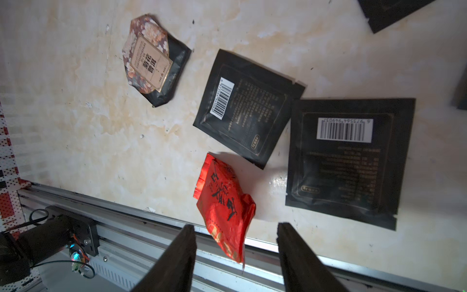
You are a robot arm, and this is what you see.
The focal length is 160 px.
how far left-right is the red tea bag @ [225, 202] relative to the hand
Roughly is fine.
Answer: Left by 9 millimeters
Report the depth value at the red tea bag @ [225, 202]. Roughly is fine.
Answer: ~141 millimeters
